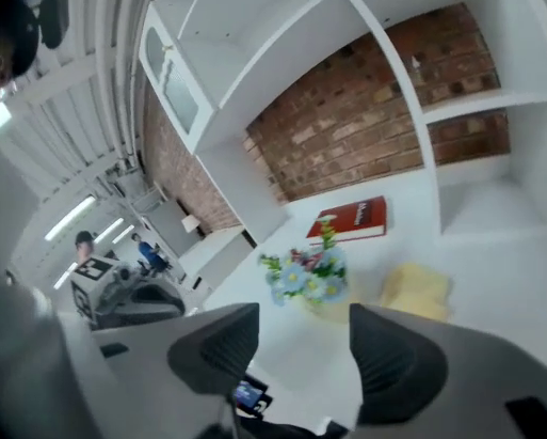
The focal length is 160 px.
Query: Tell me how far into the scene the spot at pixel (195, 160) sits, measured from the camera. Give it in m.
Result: about 1.382 m
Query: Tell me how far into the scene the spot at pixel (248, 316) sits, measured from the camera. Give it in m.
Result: about 0.084 m
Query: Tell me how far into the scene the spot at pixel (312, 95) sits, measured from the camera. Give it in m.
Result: about 0.507 m
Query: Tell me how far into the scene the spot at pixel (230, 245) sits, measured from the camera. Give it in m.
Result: about 1.301 m
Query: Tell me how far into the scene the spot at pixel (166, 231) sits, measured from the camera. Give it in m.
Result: about 2.246 m
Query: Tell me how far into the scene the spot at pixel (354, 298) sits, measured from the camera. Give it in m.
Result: about 0.275 m
